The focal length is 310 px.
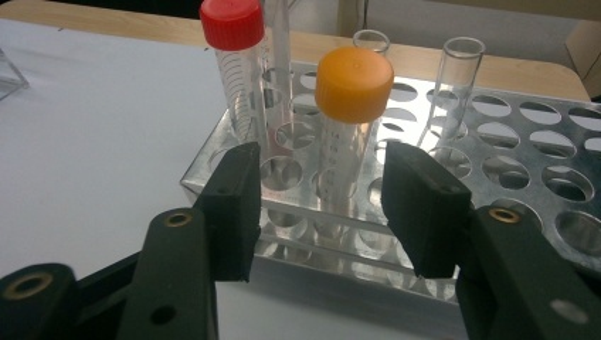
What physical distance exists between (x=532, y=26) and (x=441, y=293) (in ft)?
7.57

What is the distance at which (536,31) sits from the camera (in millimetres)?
1774

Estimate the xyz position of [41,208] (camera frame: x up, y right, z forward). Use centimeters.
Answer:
(-2.7, -17.7, 21.0)

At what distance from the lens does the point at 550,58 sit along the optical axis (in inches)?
62.35

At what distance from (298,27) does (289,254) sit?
1.88m

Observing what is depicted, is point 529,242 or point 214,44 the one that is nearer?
point 529,242

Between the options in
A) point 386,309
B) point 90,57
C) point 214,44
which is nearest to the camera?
point 214,44

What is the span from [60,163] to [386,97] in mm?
259

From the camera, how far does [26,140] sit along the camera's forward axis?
25.3 cm

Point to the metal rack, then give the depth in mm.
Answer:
(496, 135), 145 mm

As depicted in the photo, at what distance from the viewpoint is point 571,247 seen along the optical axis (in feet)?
0.35

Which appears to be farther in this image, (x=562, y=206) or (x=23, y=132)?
(x=23, y=132)

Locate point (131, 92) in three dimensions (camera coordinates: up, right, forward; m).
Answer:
(0.074, -0.161, 0.293)

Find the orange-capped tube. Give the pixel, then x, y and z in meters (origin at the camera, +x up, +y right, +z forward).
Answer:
(350, 126), at (0.012, 0.014, 0.088)

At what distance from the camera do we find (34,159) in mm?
239

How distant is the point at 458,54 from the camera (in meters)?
0.12

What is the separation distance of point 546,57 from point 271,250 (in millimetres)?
2035

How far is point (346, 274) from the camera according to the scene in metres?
0.15

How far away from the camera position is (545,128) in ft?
0.48
